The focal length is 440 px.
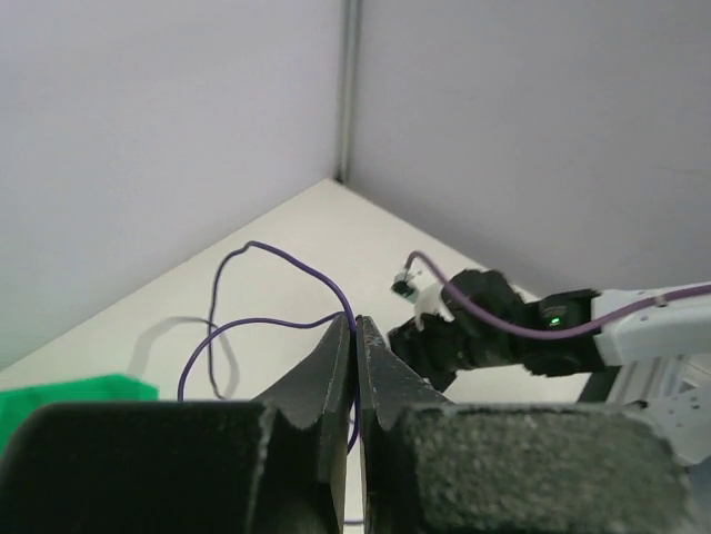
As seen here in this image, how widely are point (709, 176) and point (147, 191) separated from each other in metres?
0.85

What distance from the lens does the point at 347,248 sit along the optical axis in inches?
35.76

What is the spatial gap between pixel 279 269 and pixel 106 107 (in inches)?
15.41

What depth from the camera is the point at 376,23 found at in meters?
0.83

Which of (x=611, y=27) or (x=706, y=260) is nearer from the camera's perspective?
(x=611, y=27)

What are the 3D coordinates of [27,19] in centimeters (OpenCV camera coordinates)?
(-35.4, -28.3, 47.5)

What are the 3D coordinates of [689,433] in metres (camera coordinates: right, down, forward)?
(0.362, 0.165, 0.465)

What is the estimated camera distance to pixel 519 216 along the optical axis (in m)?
0.85

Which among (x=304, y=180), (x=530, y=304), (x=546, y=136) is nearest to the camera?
(x=530, y=304)

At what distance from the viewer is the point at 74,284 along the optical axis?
2.263ft

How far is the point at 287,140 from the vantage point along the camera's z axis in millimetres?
900

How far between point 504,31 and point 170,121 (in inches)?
21.51

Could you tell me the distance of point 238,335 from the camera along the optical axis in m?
0.74

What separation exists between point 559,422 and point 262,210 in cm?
95.9

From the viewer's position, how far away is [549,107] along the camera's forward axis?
2.318 ft

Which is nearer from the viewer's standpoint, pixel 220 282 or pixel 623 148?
pixel 623 148

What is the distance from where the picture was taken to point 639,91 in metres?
0.62

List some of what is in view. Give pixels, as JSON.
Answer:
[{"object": "thin purple cable", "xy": [286, 256]}]
